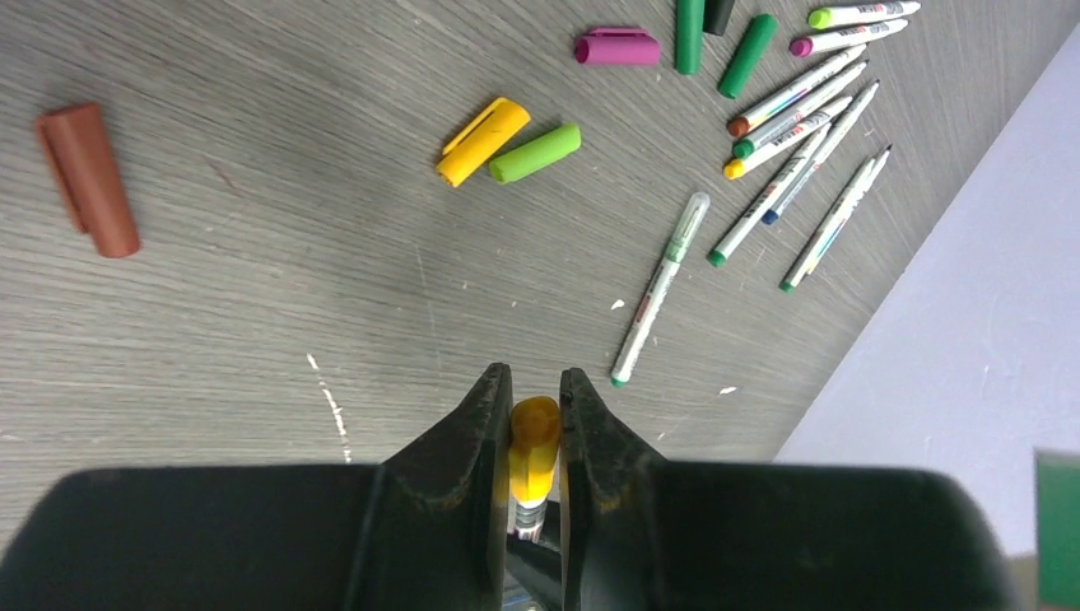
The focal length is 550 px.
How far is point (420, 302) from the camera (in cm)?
24.4
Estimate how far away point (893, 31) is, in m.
0.363
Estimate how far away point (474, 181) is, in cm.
23.0
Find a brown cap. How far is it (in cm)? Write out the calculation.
Pixel: (73, 136)
Endpoints: (64, 109), (113, 257)
Size in pixels = √((113 - 64)² + (257 - 109)²) = 156 px
Actual size ≈ 4.0 cm
Distance from the camera = focal length × actual size / size in pixels = 550 × 4.0 / 156 = 14.1 cm
